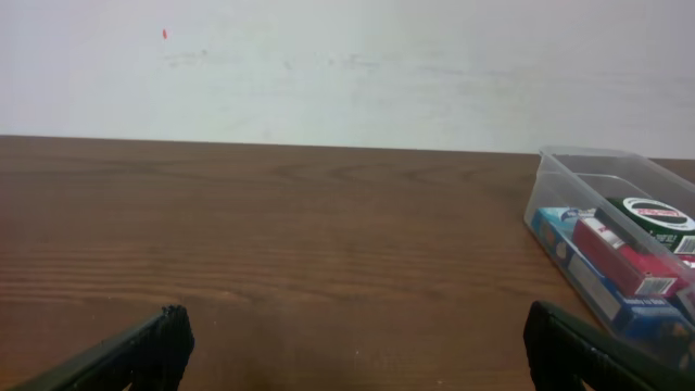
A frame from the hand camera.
Suppose you drive the end effector forward by 17 in. Would you still come up short of the container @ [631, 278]?
no

Is the gripper to the left of the container in the image?
yes

